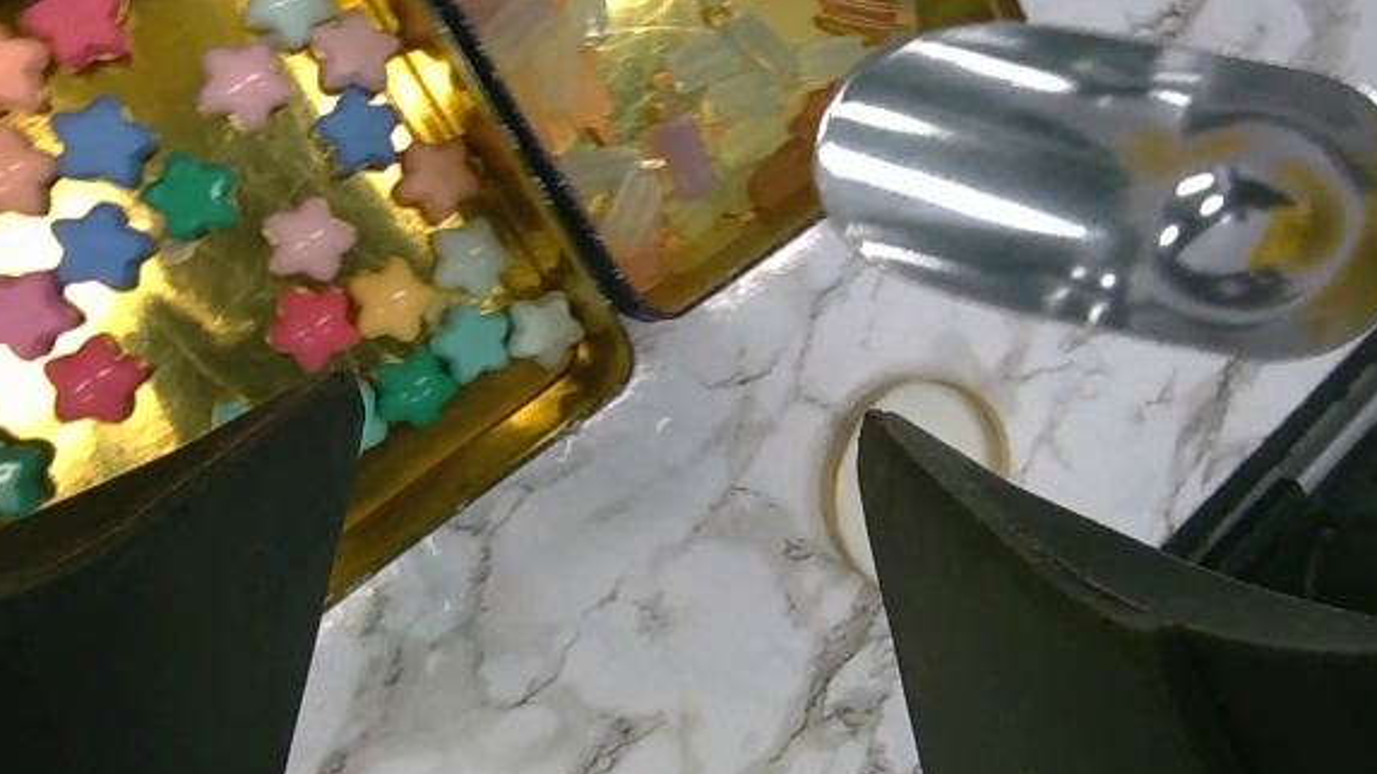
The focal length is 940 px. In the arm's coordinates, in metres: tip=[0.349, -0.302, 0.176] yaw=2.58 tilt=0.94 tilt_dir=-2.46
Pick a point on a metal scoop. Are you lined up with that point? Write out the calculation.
Metal scoop: pixel (1118, 183)
Spot straight below the gripper: (429, 379)
Error right in the picture: about 0.091 m
Error up in the picture: about 0.043 m
Picture right, in the arm's axes = (cos(yaw), sin(yaw)) = (cos(2.58), sin(2.58)) = (-0.846, 0.533)
Picture up, in the arm's axes = (-sin(yaw), cos(yaw)) = (-0.533, -0.846)
Move = error right * picture right + error up * picture up = 0.091 * (-0.846, 0.533) + 0.043 * (-0.533, -0.846) = (-0.100, 0.012) m
Target = tip + move = (0.349, -0.302) + (-0.100, 0.012) = (0.249, -0.290) m
Length of the move = sqrt((-0.100)^2 + 0.012^2) = 0.101 m
Lined up (within 0.02 m)? 0.101 >= 0.02, so no
